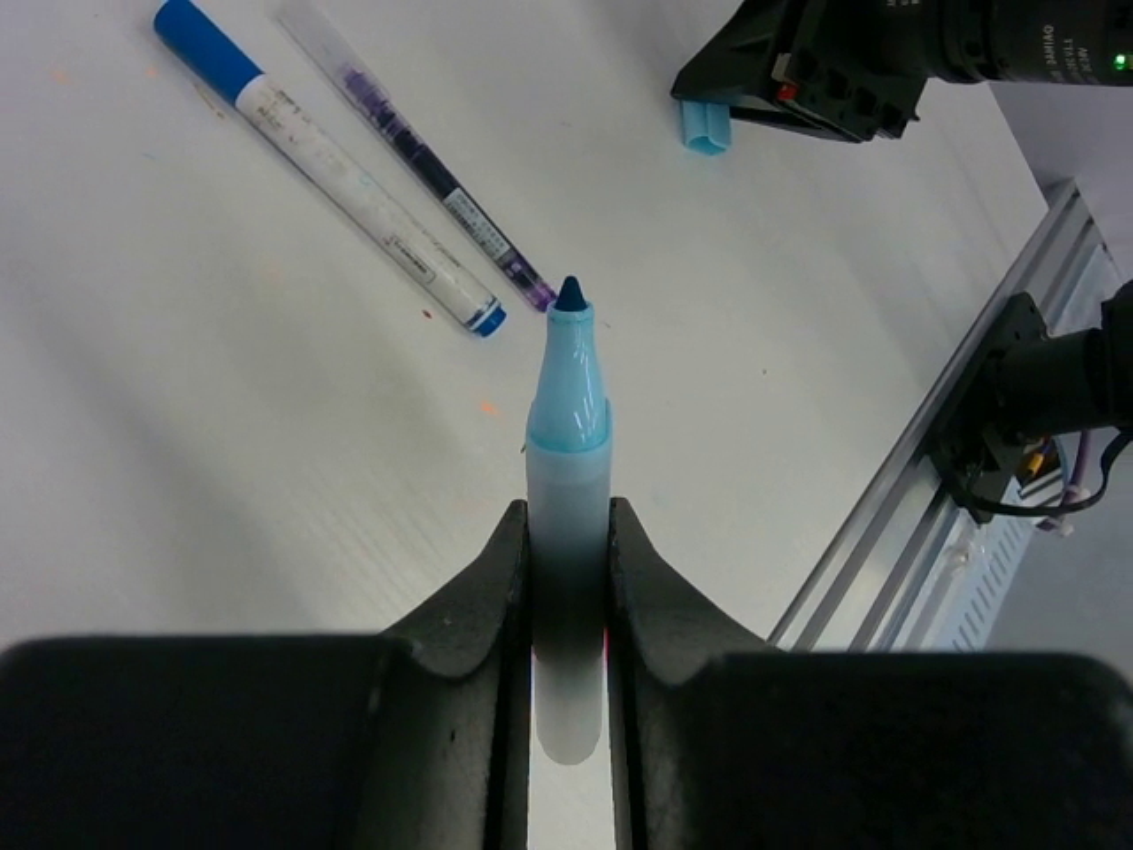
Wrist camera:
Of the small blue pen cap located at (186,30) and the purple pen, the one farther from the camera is the purple pen.
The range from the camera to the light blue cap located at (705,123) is 34 centimetres.
